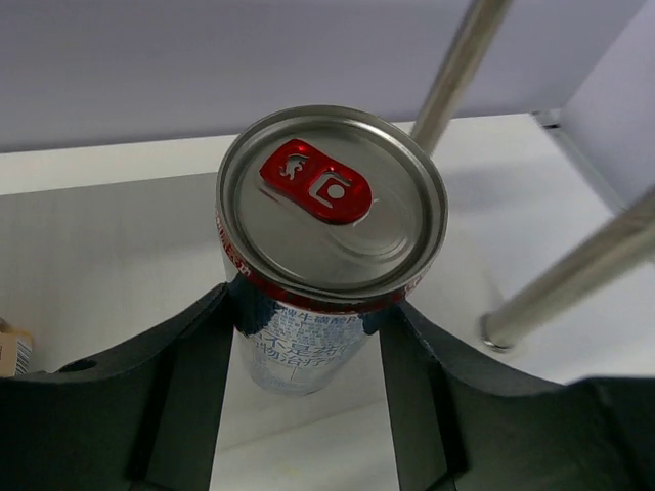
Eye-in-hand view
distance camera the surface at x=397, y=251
8.4 centimeters
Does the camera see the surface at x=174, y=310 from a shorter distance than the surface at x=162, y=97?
yes
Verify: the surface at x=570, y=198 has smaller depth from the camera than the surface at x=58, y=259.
no
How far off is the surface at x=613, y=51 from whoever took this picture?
51.6 centimeters
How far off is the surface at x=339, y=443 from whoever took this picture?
28.5 centimeters
